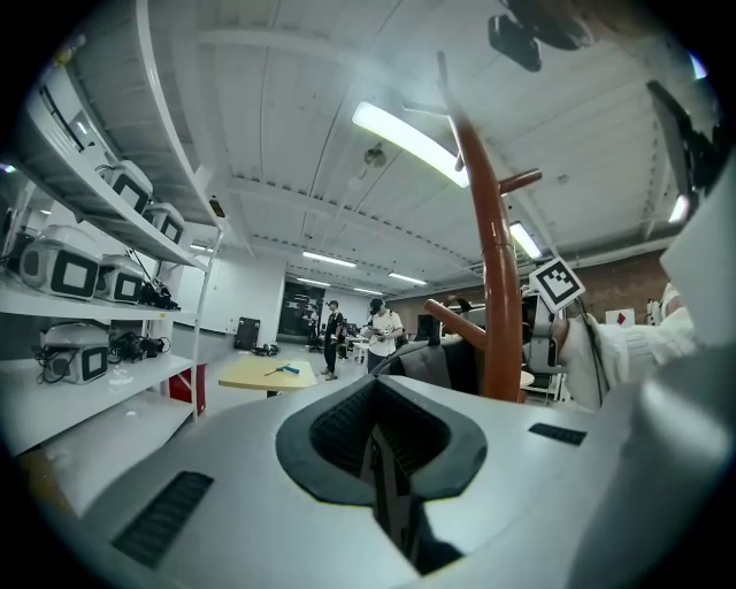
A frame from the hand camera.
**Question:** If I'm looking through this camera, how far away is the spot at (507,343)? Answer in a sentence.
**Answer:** Measured from the camera, the spot at (507,343) is 0.4 ft away.

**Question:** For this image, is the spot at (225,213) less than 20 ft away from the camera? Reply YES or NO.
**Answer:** YES.

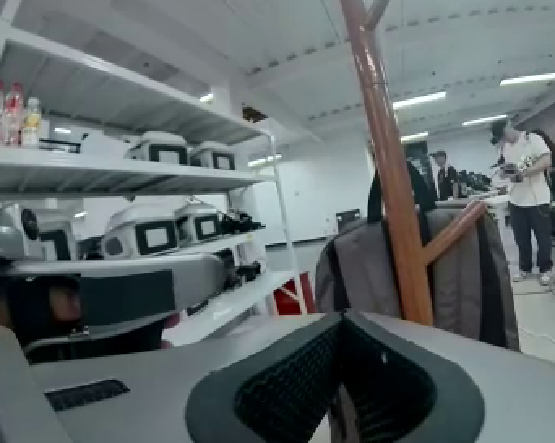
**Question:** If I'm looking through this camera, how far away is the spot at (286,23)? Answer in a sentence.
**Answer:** Measured from the camera, the spot at (286,23) is 6.3 ft away.

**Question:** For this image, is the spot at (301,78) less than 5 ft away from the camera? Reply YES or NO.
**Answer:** NO.

